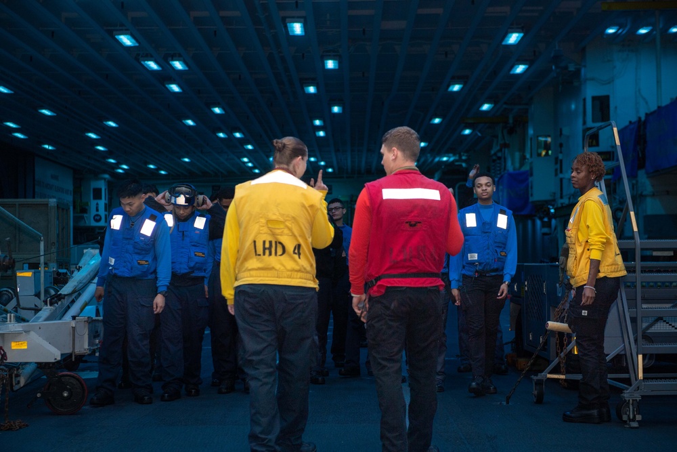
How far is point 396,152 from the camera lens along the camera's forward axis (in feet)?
12.1

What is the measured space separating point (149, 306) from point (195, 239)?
79cm

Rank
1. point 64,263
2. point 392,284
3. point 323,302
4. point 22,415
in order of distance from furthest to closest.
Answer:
point 64,263, point 323,302, point 22,415, point 392,284

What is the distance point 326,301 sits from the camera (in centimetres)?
698

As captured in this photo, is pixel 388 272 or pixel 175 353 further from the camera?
pixel 175 353

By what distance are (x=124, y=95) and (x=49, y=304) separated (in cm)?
1504

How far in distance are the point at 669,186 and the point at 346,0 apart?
26.7 feet

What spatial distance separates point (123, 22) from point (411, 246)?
39.3 feet

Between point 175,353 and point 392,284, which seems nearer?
point 392,284

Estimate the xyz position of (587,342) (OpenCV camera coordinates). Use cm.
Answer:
(179, 84, 487)

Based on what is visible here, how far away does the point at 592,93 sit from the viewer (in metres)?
16.6

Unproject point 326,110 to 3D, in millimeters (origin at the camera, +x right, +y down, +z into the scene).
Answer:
(-383, -3743, 21828)

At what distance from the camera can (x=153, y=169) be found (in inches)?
1406

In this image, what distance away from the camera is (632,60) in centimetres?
1644

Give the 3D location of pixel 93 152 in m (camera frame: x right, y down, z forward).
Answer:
(-11.06, -3.33, 30.44)

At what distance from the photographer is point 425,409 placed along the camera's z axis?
3566 millimetres

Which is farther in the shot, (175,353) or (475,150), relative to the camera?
(475,150)

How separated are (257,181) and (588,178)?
2.67 m

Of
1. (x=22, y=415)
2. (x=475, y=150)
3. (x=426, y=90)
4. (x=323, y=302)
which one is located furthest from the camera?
(x=475, y=150)

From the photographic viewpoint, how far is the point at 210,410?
5441 millimetres

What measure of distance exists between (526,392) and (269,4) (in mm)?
9119

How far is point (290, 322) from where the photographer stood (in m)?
3.54

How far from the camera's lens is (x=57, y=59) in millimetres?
16781
